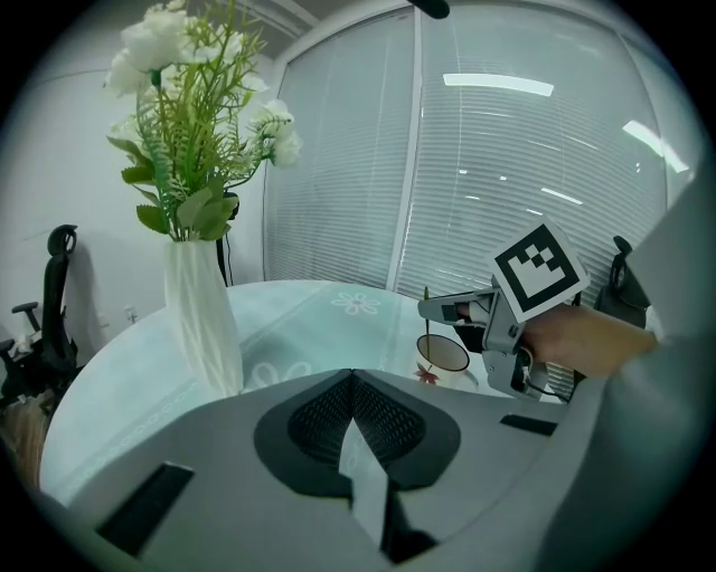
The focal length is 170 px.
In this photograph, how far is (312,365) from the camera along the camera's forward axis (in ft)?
0.91

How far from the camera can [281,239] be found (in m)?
1.11

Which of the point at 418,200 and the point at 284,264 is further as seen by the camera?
the point at 284,264

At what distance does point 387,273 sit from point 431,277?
182mm

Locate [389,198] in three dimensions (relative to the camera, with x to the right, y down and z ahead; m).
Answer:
(0.133, -0.358, 0.632)

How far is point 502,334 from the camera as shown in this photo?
0.12m

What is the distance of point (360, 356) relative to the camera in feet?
1.04

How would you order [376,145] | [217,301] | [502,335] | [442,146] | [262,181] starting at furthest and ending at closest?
[262,181], [376,145], [442,146], [217,301], [502,335]

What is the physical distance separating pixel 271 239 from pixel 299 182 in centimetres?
50.2

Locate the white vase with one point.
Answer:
[203, 325]

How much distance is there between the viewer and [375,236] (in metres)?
0.71

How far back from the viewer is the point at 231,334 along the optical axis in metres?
0.18

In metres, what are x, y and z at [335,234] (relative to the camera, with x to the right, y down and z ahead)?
(-0.111, -0.267, 0.831)

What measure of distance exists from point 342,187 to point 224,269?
0.84 m

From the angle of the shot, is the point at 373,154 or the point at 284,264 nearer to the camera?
the point at 373,154

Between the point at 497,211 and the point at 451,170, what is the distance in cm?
21.5

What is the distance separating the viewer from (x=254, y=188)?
3.613ft

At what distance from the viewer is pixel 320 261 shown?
93.3cm
